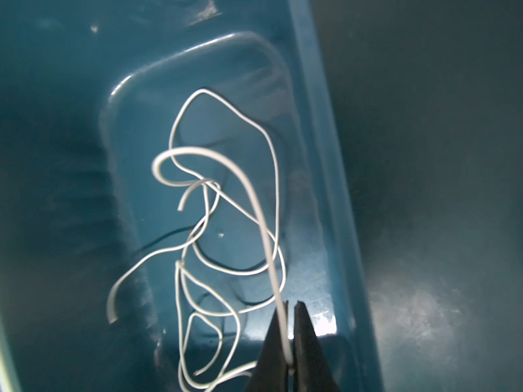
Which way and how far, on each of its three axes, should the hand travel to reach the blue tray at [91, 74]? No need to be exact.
Left: 116 mm, up: 86 mm, forward: 84 mm
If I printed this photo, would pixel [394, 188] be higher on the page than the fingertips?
Yes
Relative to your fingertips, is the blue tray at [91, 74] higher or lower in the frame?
Higher
